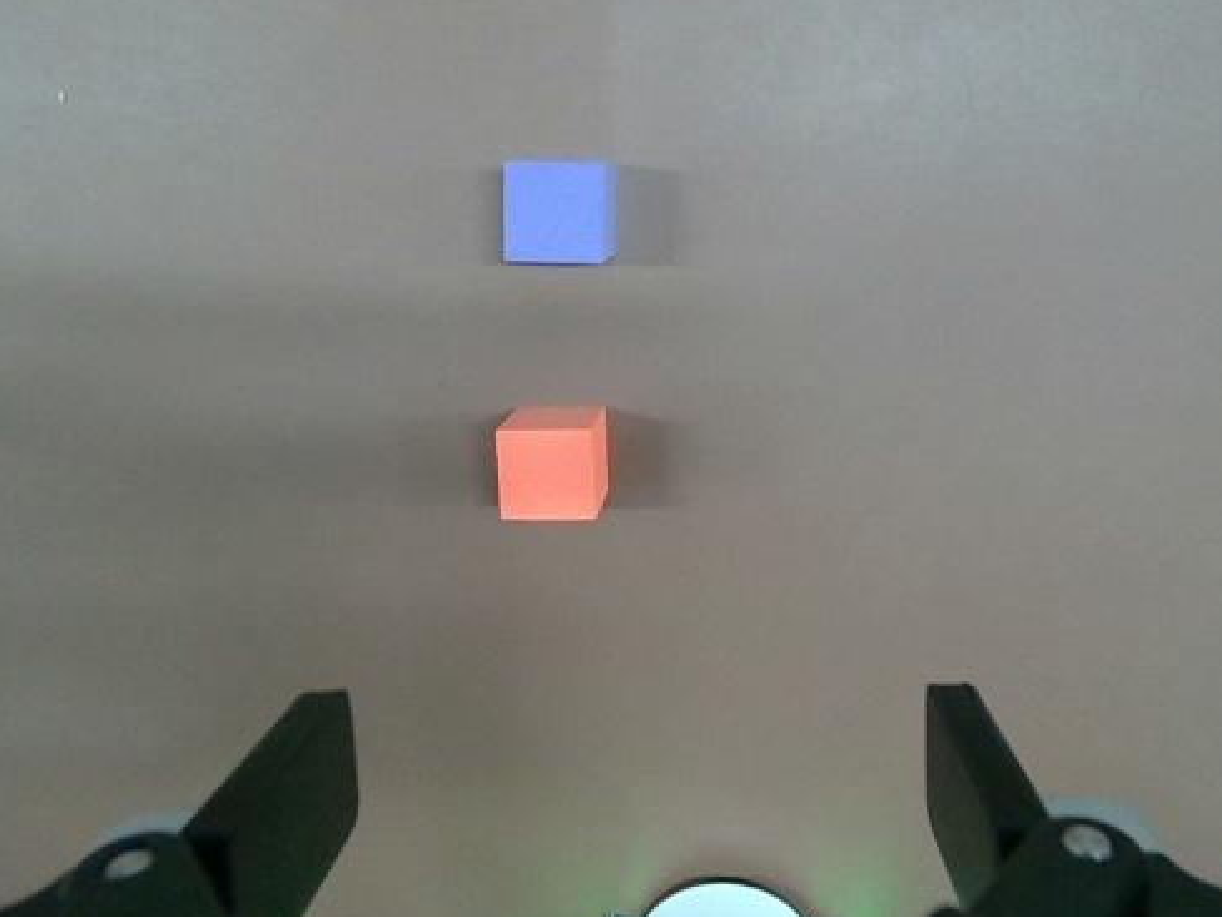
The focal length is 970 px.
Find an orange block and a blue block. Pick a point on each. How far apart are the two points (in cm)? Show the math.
Orange block: at (552, 447), depth ≈ 61.0 cm
Blue block: at (557, 201), depth ≈ 58.1 cm
Difference in the image plane ≈ 15.0 cm
Depth difference = 61.0 - 58.1 = 2.9 cm
Straight-line distance = sqrt(difference in the image plane^2 + depth difference^2) = sqrt(15.0^2 + 2.9^2) = 15.3 cm
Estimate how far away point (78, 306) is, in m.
0.67
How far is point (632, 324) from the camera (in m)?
0.66
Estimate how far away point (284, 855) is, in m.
0.12
